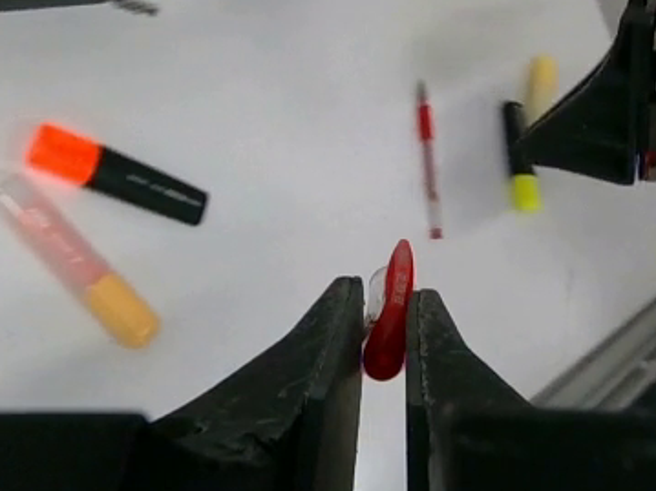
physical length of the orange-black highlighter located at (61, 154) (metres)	0.10
